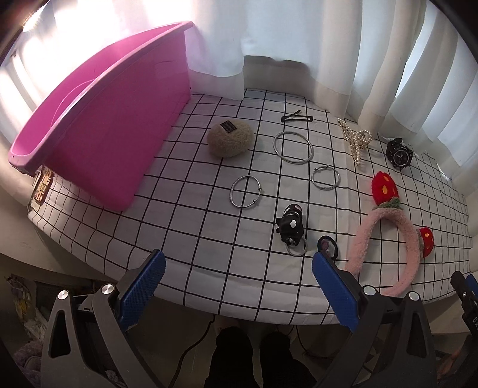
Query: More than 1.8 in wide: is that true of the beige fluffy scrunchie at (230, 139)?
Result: Yes
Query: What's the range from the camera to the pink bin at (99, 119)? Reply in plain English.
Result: From the viewpoint of this photo, the pink bin at (99, 119) is 5.4 in away.
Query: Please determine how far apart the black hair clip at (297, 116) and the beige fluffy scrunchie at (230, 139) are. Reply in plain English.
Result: distance from the black hair clip at (297, 116) to the beige fluffy scrunchie at (230, 139) is roughly 6.7 in
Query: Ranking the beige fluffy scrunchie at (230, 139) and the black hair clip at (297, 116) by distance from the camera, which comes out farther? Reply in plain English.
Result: For the beige fluffy scrunchie at (230, 139) versus the black hair clip at (297, 116), the deeper object is the black hair clip.
